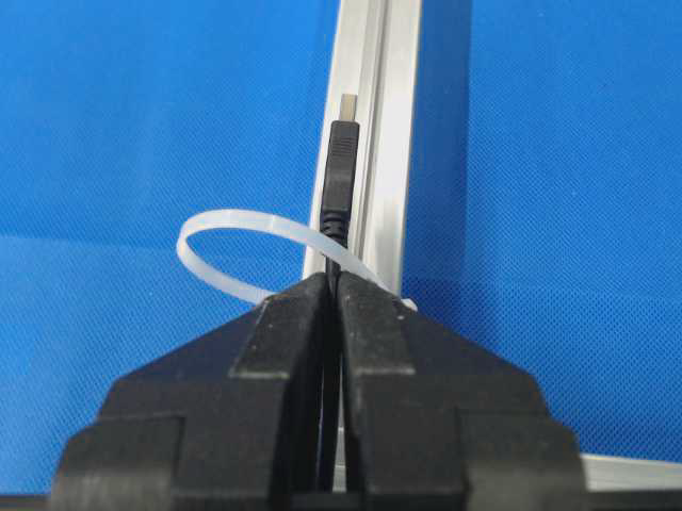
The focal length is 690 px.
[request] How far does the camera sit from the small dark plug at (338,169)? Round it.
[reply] 16 cm
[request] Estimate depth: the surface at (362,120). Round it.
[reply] 23 cm
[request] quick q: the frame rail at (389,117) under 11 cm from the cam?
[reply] no
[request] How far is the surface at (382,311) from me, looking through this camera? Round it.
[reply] 11 cm
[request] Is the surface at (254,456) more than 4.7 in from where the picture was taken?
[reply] no
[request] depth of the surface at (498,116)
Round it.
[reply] 26 cm
